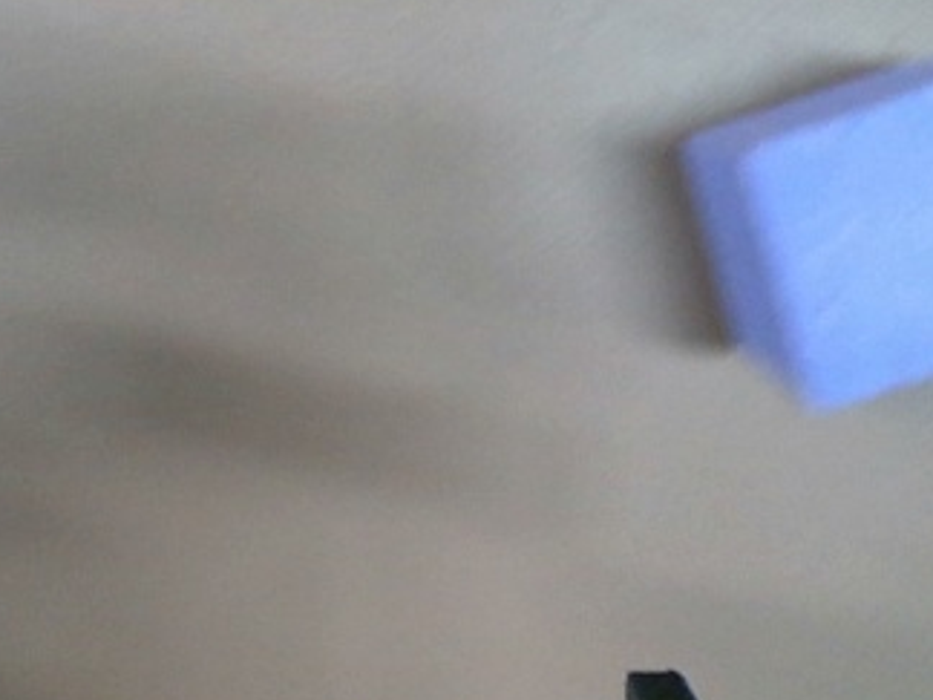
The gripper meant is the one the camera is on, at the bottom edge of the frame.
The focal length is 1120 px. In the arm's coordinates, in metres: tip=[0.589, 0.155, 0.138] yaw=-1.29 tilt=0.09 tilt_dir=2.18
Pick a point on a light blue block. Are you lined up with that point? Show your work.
Light blue block: pixel (891, 214)
Spot straight below the gripper: (376, 429)
Gap right in the image ≈ 0.111 m
Gap up in the image ≈ 0.063 m
Image right, in the arm's axes = (cos(yaw), sin(yaw)) = (cos(-1.29), sin(-1.29)) = (0.277, -0.961)
Image up, in the arm's axes = (-sin(yaw), cos(yaw)) = (0.961, 0.277)
Move = gap right × image right + gap up × image up = 0.111 × (0.277, -0.961) + 0.063 × (0.961, 0.277) = (0.091, -0.089) m
Target = tip + move = (0.589, 0.155) + (0.091, -0.089) = (0.680, 0.066) m
Distance to move = √(0.091² + (-0.089)²) = 0.127 m
Lined up (within 0.02 m)? 0.127 ≥ 0.02, so no
